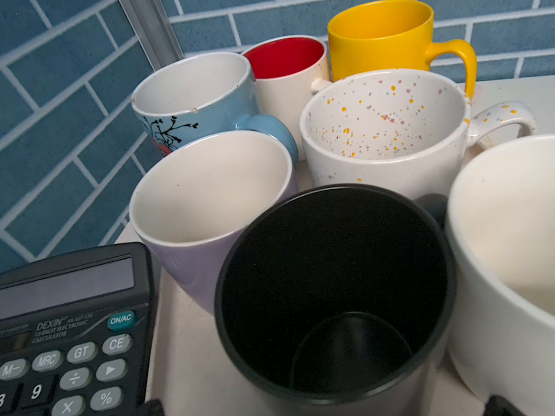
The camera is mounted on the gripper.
forward distance from the fingertips along the tool axis to the tray seen at 193,384: 0.066m
left/right shift for the tray seen at 193,384: 0.072m left
